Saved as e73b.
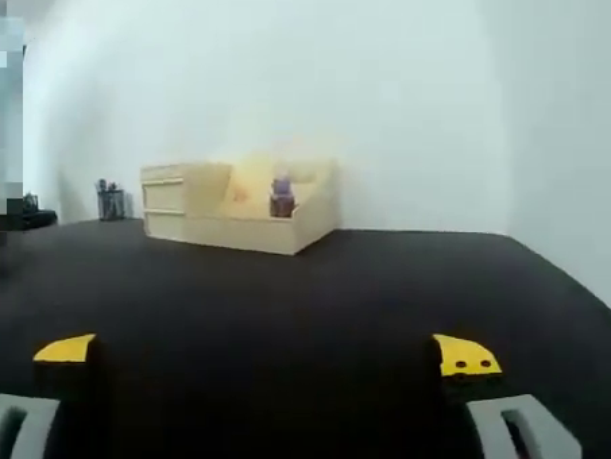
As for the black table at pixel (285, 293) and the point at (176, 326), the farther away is the black table at pixel (285, 293).
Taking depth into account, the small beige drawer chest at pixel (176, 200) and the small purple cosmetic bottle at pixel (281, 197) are 204 mm apart.
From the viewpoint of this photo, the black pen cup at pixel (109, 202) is 766 mm away.
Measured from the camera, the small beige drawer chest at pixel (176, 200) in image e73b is 487 mm away.
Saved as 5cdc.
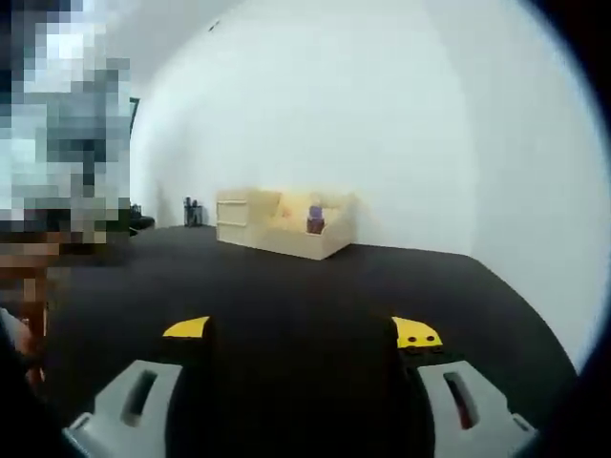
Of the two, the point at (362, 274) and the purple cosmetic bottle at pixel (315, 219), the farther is the purple cosmetic bottle at pixel (315, 219).
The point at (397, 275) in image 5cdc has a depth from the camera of 318 mm.
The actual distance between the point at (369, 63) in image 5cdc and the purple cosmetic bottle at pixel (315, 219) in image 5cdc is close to 573 mm.
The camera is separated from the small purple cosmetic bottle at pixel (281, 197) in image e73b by 437 mm.
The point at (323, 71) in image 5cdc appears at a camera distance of 564 mm.
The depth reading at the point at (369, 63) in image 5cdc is 485 mm.
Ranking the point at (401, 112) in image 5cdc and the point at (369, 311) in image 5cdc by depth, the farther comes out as the point at (401, 112) in image 5cdc.
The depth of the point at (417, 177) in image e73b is 539 mm.
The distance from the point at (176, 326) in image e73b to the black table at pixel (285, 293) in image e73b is 113 mm.
